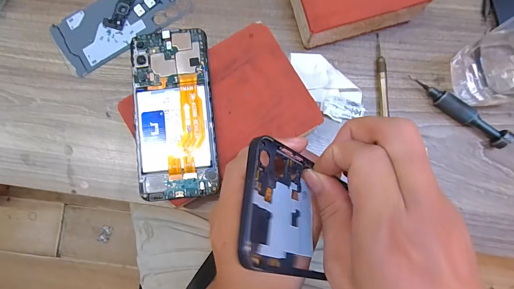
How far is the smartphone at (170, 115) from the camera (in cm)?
27.6
